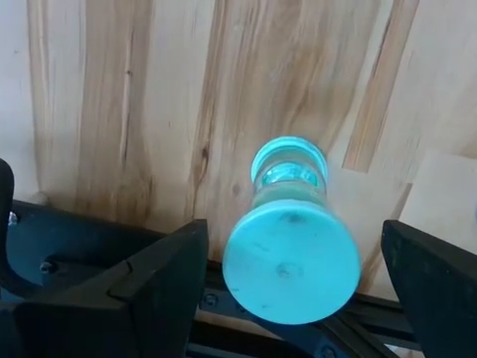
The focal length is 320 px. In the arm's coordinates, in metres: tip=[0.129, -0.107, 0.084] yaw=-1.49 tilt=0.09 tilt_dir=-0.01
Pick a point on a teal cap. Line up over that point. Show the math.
Teal cap: at (290, 261)
Spot straight below the gripper: (294, 237)
Offset right in the picture ≈ -0.002 m
Offset up in the picture ≈ -0.002 m
Picture right, in the arm's axes = (cos(yaw), sin(yaw)) = (cos(-1.49), sin(-1.49)) = (0.081, -0.997)
Picture up, in the arm's axes = (-sin(yaw), cos(yaw)) = (0.997, 0.081)
Move = offset right × picture right + offset up × picture up = -0.002 × (0.081, -0.997) + (-0.002) × (0.997, 0.081) = (-0.002, 0.002) m
New position = tip + move = (0.129, -0.107) + (-0.002, 0.002) = (0.127, -0.105) m
Distance to move = √((-0.002)² + 0.002²) = 0.003 m
Already lined up (within 0.02 m)? 0.003 < 0.02, so yes
